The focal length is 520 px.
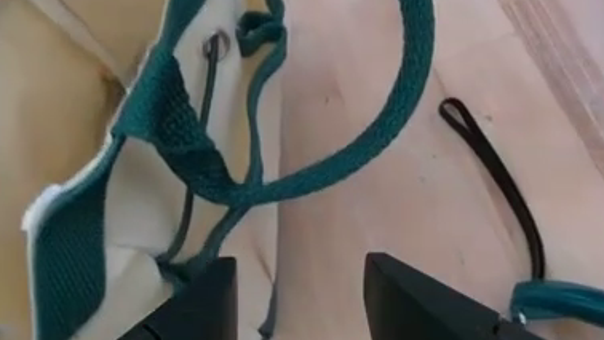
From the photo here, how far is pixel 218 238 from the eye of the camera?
5.60 inches

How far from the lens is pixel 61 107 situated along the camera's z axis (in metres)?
0.227

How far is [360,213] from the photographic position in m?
0.246

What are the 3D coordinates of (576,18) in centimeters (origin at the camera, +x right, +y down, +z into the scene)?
(13.6, -7.6, 27.5)

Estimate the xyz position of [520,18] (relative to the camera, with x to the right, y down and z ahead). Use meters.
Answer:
(0.111, -0.078, 0.279)

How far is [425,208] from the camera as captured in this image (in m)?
0.243

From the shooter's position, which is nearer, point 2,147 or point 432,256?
point 2,147

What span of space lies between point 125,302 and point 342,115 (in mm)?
171

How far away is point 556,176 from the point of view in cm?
24.2

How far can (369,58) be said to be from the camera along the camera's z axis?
28.2 centimetres

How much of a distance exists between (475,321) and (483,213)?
172 mm

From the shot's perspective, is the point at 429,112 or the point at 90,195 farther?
the point at 429,112

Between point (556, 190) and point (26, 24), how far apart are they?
0.790 ft

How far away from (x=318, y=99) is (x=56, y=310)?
19.2 centimetres

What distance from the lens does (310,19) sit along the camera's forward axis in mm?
298

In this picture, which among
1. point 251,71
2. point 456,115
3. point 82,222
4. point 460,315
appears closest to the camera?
point 460,315

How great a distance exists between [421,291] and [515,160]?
18.0 cm

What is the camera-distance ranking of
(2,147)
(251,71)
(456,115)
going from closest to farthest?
(251,71)
(2,147)
(456,115)

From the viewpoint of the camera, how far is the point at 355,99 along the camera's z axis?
0.272 m

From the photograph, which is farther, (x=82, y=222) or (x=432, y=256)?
(x=432, y=256)

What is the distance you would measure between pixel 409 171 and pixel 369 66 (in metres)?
0.064

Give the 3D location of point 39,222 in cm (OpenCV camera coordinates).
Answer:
(-5.5, 1.1, 10.2)

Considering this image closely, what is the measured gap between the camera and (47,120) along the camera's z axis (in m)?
0.218
